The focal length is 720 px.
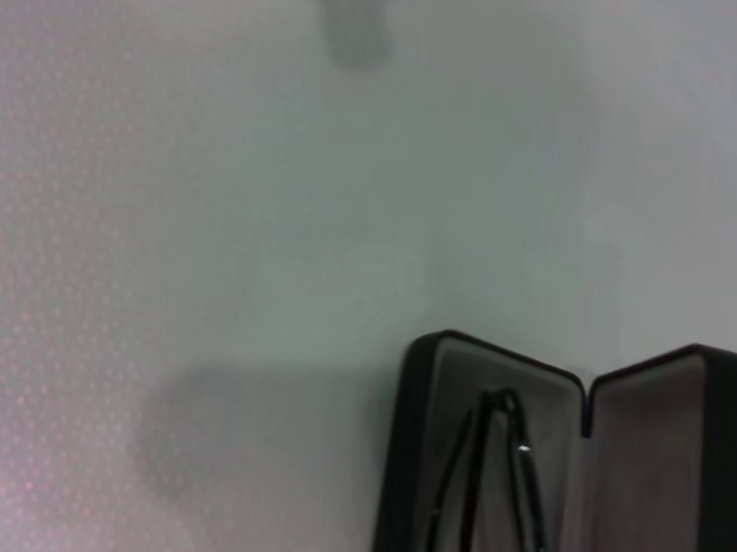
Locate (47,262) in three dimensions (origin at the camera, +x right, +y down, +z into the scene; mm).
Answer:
(-82, -3, 188)

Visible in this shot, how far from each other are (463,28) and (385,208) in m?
0.088

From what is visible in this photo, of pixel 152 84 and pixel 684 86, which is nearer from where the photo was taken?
pixel 152 84

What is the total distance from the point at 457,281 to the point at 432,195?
32 mm

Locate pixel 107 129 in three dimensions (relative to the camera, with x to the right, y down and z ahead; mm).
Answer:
(-71, -40, 201)

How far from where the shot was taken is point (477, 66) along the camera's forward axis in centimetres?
28.5

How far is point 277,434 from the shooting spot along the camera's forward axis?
21.3 cm

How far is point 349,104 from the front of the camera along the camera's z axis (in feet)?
0.811

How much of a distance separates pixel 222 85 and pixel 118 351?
8.6cm

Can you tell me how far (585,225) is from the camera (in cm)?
30.5

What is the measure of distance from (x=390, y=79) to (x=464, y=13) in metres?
0.052

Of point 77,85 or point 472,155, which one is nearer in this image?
point 77,85

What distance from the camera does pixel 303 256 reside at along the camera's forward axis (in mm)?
228

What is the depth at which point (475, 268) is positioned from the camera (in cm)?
26.6

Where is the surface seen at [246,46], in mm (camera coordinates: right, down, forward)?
(-38, -72, 229)

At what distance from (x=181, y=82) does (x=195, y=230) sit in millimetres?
44

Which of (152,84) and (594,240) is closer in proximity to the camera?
(152,84)

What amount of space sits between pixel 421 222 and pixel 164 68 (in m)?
0.098

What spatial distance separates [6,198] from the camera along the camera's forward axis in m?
0.185

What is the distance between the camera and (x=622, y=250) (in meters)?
0.316

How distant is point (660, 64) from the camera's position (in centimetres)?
35.6
